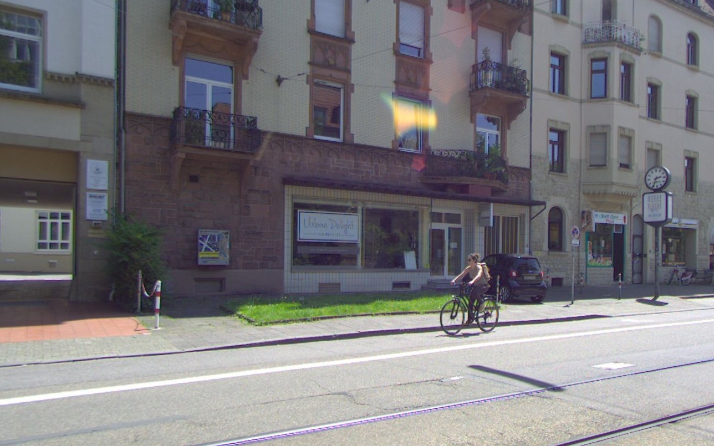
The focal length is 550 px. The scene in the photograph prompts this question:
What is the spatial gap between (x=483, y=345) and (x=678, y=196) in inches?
1059

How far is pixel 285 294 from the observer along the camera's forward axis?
15561mm

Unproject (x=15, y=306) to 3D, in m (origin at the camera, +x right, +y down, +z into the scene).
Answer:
(-7.85, 1.87, 13.06)

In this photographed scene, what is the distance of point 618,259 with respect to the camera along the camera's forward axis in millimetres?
26962

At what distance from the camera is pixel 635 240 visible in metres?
28.5

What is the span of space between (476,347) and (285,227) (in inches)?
412

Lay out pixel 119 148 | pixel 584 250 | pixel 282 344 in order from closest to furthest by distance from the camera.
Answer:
pixel 282 344 < pixel 119 148 < pixel 584 250

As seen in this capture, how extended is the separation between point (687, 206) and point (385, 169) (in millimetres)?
20822

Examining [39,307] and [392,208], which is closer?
[39,307]

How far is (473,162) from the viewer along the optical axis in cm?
2248

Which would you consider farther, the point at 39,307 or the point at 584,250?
the point at 584,250

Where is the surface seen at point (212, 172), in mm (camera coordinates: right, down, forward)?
(-4377, -1471, 17083)

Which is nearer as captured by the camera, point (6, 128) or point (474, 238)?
point (6, 128)

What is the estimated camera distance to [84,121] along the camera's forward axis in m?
15.2

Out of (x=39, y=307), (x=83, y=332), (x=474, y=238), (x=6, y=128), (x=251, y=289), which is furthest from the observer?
(x=474, y=238)

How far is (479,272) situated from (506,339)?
2.20m

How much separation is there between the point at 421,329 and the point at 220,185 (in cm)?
864

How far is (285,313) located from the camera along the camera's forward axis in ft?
39.1

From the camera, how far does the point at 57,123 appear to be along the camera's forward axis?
14894mm

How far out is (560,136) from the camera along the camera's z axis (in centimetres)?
2537

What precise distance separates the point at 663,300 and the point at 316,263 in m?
12.6

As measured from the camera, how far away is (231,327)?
10709 mm

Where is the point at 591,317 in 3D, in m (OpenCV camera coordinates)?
(6.15, 2.37, 13.80)
